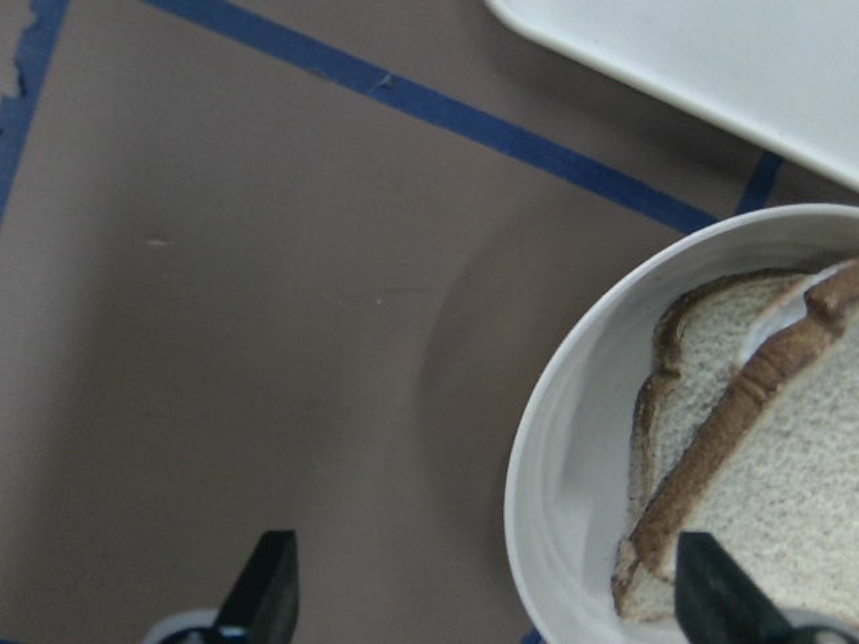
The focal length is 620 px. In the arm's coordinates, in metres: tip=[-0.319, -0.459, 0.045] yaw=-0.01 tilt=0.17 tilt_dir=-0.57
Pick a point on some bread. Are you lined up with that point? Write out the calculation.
Bread: at (765, 479)
Where the gripper would land: (438, 439)
Error right in the image ≈ 0.109 m
Error up in the image ≈ -0.010 m
Image right, in the arm's axes = (cos(yaw), sin(yaw)) = (cos(-0.01), sin(-0.01)) = (1.000, -0.010)
Image up, in the arm's axes = (-sin(yaw), cos(yaw)) = (0.010, 1.000)
Move = error right × image right + error up × image up = 0.109 × (1.000, -0.010) + (-0.010) × (0.010, 1.000) = (0.109, -0.011) m
New position = tip + move = (-0.319, -0.459) + (0.109, -0.011) = (-0.210, -0.470) m
Length of the move = √(0.109² + (-0.011)²) = 0.110 m
Lined up (within 0.02 m)? 0.110 ≥ 0.02, so no
